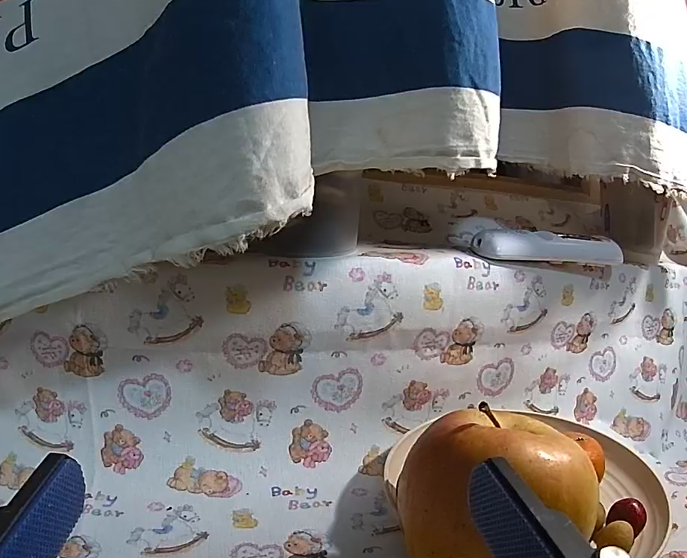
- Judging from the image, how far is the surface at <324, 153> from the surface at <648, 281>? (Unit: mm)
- 350 mm
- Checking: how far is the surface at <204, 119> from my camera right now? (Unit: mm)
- 165 mm
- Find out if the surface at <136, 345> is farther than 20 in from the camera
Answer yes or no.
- no
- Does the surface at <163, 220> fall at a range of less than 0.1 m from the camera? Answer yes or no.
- no
